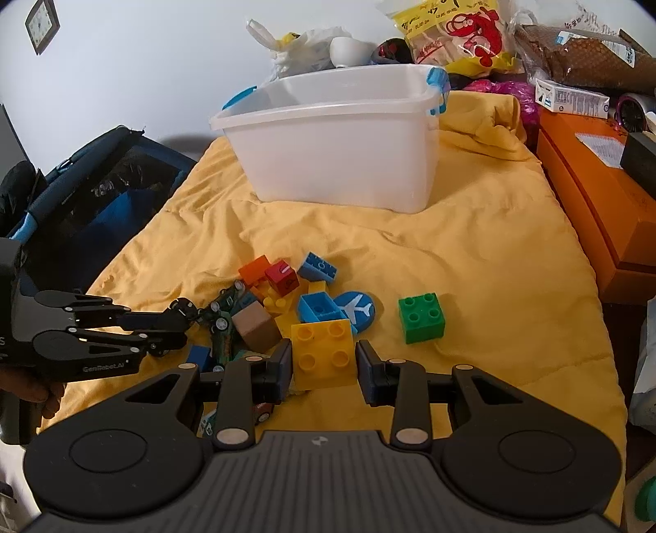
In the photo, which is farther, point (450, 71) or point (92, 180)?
point (92, 180)

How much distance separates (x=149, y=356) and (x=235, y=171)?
36.8 centimetres

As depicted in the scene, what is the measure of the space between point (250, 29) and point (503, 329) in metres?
0.63

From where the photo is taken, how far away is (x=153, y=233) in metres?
0.42

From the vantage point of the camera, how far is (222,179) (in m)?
0.51

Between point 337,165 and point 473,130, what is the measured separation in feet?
0.73

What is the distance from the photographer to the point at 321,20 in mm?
573

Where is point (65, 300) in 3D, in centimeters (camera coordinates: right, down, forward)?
(-24.3, 2.3, 20.9)

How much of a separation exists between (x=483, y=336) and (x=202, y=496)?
0.23 metres

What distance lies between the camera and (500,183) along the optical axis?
1.095 feet

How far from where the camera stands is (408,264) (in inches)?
11.13

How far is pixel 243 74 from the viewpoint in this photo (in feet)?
2.46

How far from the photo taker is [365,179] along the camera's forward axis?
32.5 centimetres

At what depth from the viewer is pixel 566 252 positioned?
0.23 m

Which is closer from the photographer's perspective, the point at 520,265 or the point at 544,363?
the point at 544,363

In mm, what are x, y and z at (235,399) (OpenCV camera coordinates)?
(-23, 32, 71)

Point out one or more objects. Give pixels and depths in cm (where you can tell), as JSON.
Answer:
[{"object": "orange box", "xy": [594, 197]}, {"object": "blue aeroplane disc", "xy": [358, 309], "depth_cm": 25.4}, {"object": "yellow brick", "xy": [323, 354], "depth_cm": 13.2}, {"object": "dark blue bag", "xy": [102, 192]}, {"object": "green brick", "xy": [421, 317], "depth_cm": 22.2}, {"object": "white tub", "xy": [340, 139], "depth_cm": 29.3}]

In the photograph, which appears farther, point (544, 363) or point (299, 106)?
point (299, 106)
